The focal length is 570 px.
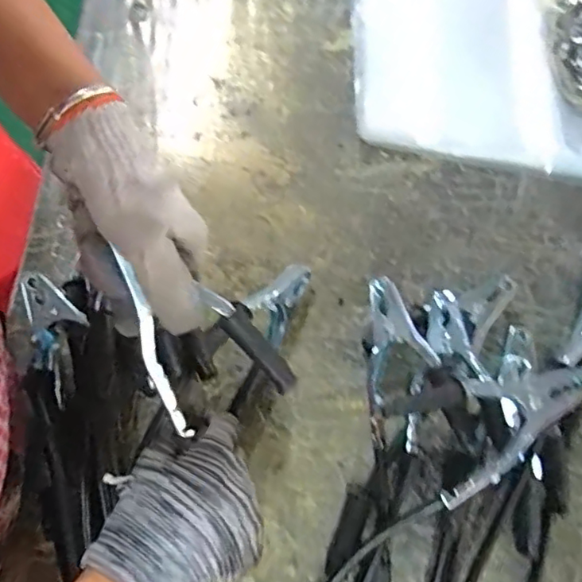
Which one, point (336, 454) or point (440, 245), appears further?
point (440, 245)

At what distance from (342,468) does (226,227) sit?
0.813 feet

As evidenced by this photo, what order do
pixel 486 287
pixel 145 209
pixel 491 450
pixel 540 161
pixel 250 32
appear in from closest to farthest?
pixel 145 209, pixel 491 450, pixel 486 287, pixel 540 161, pixel 250 32

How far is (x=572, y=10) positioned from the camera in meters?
0.617

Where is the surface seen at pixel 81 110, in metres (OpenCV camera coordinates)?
(-0.114, -0.099, 0.302)

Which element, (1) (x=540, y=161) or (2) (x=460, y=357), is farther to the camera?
(1) (x=540, y=161)

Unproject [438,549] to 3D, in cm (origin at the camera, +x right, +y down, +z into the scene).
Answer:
(11.4, 20.1, 44.9)

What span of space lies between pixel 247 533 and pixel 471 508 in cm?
21.7

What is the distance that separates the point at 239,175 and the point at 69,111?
0.937ft

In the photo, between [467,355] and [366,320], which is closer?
[467,355]

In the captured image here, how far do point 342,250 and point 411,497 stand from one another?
0.745ft

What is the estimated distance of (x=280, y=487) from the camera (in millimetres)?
461

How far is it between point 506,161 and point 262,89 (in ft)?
0.900

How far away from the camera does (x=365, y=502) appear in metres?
0.449

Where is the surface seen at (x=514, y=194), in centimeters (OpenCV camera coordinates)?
(22.8, -9.9, 57.9)

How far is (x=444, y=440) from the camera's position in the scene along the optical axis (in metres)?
0.483

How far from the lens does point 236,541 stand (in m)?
0.316

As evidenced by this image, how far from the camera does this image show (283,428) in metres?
0.478

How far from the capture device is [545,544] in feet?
1.477

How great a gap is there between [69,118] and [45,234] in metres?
0.260

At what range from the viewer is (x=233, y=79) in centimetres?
62.7

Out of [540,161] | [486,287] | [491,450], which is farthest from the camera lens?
[540,161]

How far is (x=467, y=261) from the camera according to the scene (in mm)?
550
